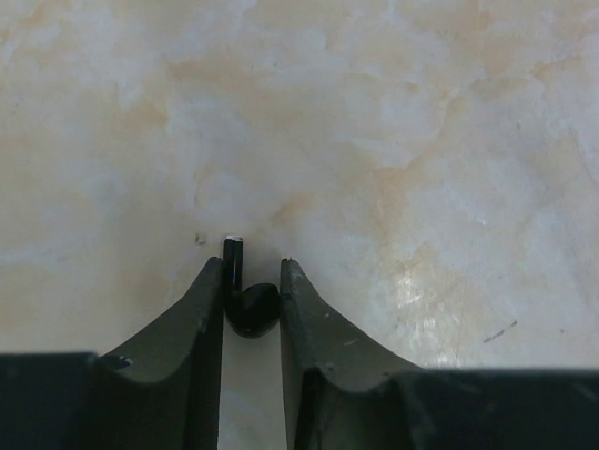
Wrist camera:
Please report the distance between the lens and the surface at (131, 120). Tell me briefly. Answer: Depth: 0.155 meters.
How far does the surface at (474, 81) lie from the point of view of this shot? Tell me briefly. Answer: About 0.167 meters.
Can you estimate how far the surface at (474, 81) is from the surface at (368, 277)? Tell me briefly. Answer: Somewhere around 0.076 meters.
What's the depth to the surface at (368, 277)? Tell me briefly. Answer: The surface at (368, 277) sits about 0.158 meters away.
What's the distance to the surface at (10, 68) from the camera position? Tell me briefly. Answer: It's about 0.152 meters away.
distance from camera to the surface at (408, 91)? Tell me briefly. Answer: Close to 0.165 meters.
